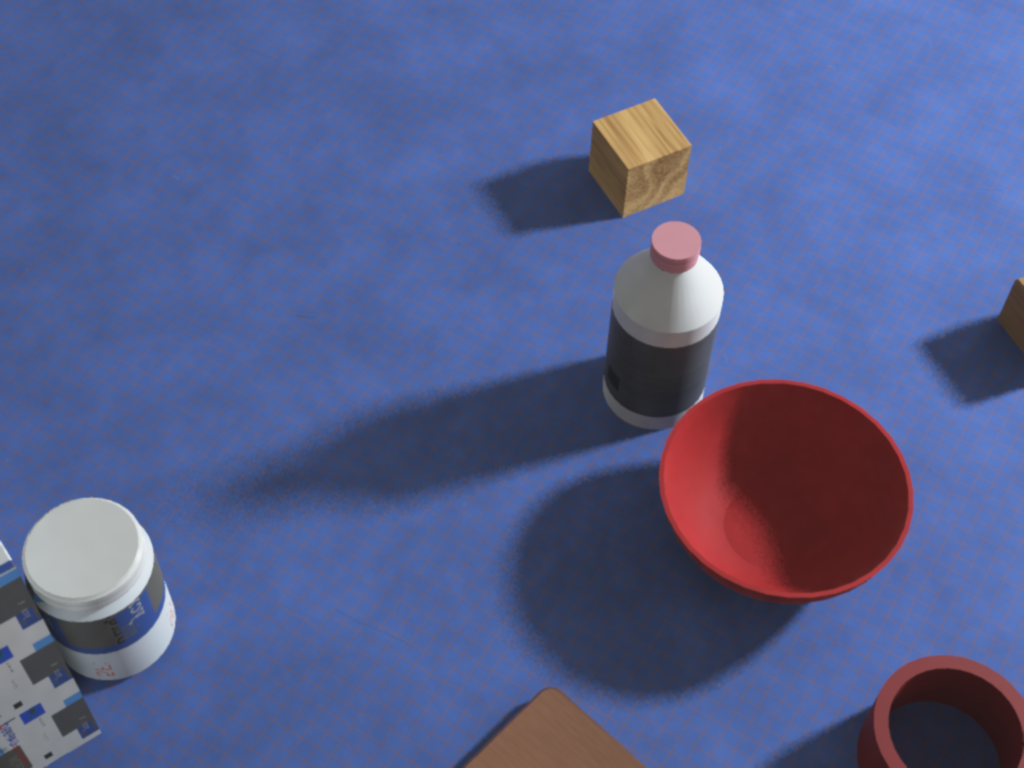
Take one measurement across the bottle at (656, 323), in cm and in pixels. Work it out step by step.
Physical size ≈ 6.7 cm
Edges: (610, 315), (715, 335)
Size in the image = √((715 − 610)² + (335 − 315)²) = 107 px
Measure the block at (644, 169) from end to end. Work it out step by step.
Physical size ≈ 7.3 cm
Edges: (621, 111), (658, 203)
Size in the image = √((658 − 621)² + (203 − 111)²) = 99 px
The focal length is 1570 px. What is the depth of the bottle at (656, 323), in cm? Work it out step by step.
Depth = focal length × physical size / size in the image = 1570 × 6.7 / 107 = 98.3 cm
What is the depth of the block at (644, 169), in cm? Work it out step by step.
Depth = focal length × physical size / size in the image = 1570 × 7.3 / 99 = 115.8 cm
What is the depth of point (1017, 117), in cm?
122.8
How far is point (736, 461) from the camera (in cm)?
102.9
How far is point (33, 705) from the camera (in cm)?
85.8
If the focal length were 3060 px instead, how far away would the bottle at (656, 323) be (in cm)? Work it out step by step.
Depth = focal length × physical size / size in the image = 3060 × 6.7 / 107 = 191.6 cm
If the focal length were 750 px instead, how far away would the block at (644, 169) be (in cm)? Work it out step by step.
Depth = focal length × physical size / size in the image = 750 × 7.3 / 99 = 55.3 cm
